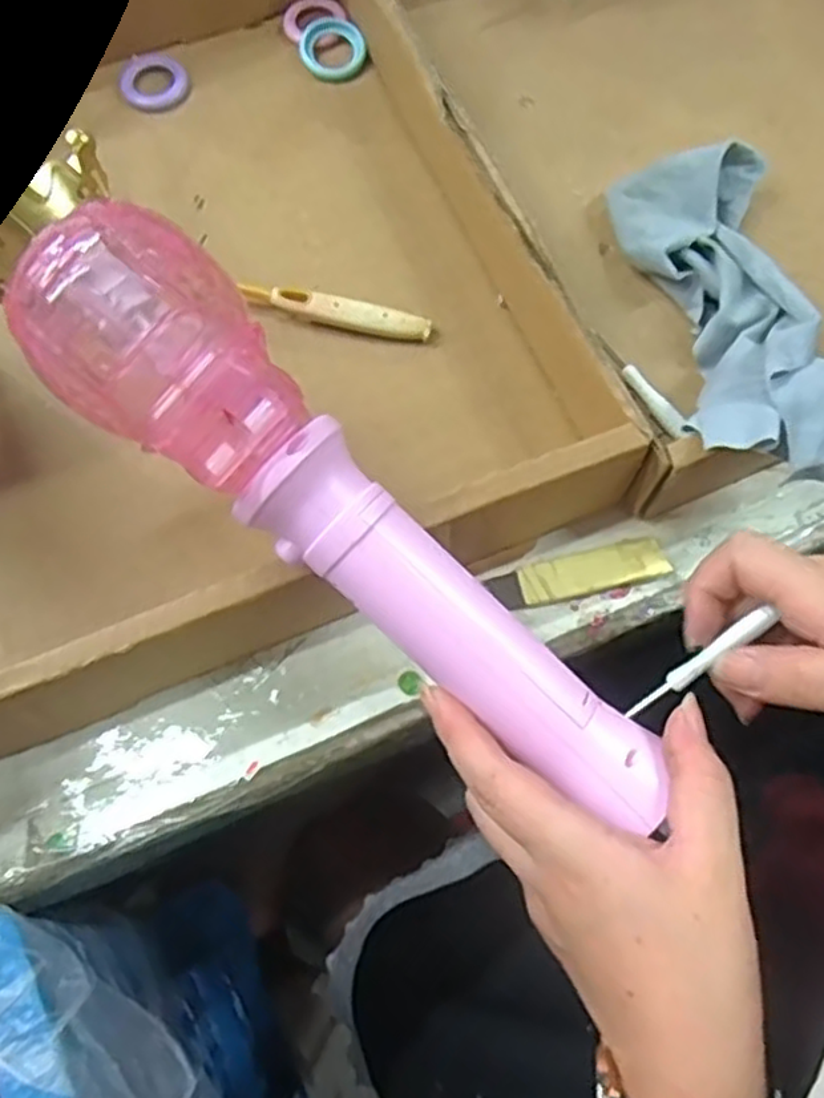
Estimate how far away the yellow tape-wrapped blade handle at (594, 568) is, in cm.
37.2
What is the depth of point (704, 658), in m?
0.307
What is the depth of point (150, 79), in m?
0.464
